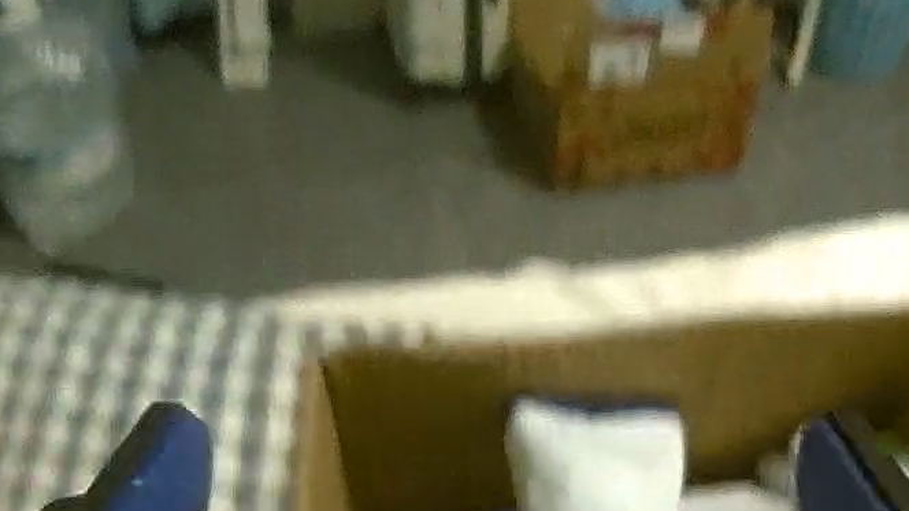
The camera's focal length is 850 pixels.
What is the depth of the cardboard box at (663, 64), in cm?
154.1
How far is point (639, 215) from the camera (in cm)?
148.0
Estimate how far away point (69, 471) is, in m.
0.289
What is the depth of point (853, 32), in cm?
179.8
